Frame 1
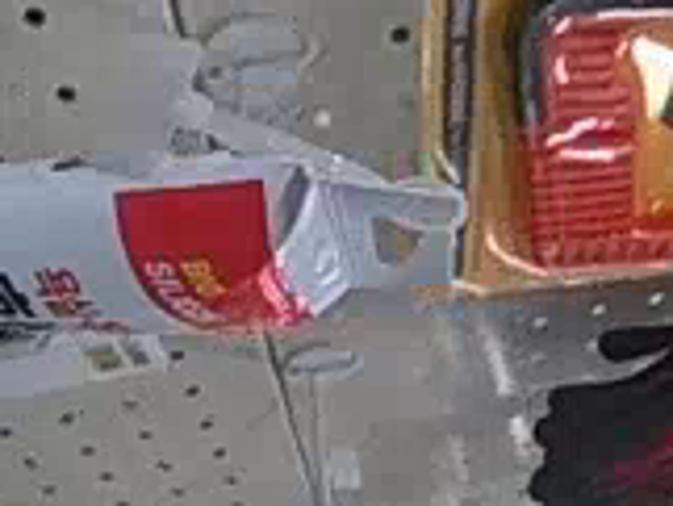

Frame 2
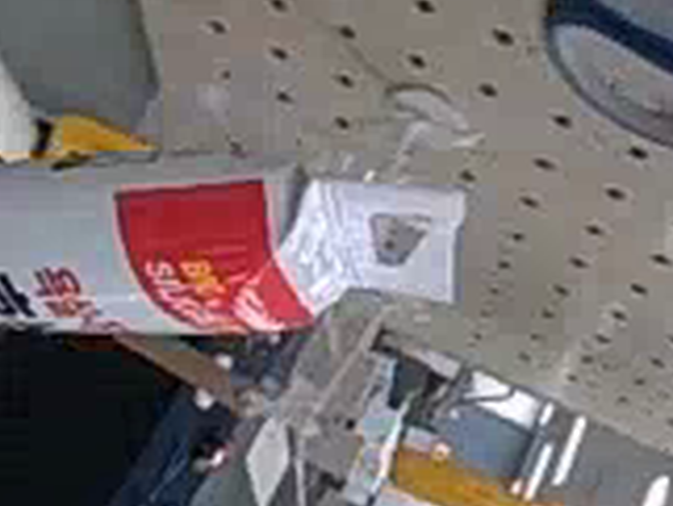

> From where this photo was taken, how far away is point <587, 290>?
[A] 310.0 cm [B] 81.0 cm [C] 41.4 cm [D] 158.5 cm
C
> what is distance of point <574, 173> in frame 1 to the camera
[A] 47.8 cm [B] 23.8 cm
B
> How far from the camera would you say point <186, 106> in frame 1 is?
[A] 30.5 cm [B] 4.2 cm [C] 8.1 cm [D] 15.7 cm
A
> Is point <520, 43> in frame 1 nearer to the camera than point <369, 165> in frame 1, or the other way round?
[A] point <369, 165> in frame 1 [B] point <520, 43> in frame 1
B
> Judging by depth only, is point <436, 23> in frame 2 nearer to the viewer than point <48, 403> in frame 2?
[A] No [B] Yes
B
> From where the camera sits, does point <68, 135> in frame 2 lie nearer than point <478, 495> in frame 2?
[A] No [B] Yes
B
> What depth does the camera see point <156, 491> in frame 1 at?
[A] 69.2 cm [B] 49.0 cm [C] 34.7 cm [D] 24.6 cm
B
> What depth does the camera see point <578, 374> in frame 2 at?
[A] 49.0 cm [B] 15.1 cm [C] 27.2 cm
A
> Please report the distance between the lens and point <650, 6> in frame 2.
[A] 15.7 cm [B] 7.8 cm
A
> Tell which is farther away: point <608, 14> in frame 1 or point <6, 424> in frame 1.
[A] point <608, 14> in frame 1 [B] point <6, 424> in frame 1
B
